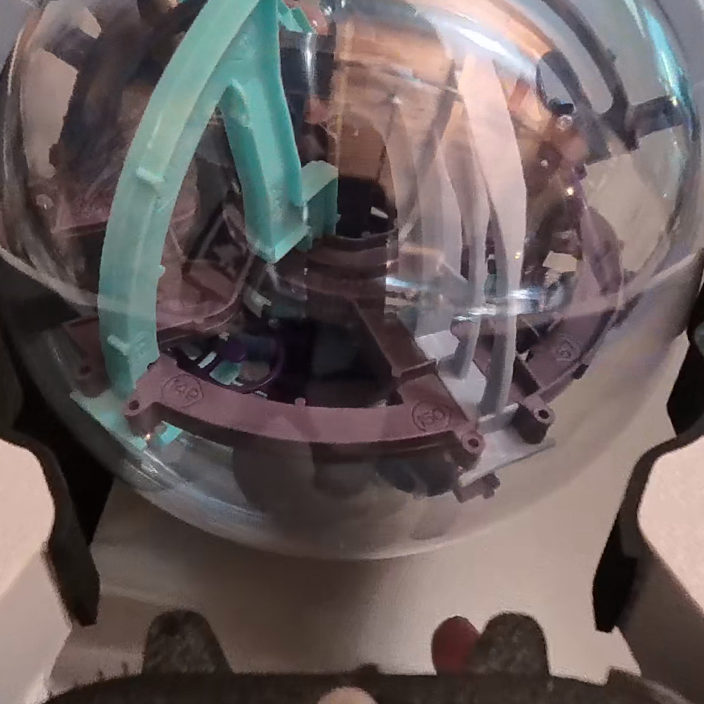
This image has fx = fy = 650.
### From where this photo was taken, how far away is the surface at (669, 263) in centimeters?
11.1 cm.

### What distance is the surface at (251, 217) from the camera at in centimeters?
10.2 cm.

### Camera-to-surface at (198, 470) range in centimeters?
11.9 cm.

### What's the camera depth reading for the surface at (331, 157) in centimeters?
10.0 cm.

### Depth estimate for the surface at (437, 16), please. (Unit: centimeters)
9.9 cm.

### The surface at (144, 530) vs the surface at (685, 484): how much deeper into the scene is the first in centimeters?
11.6 cm.

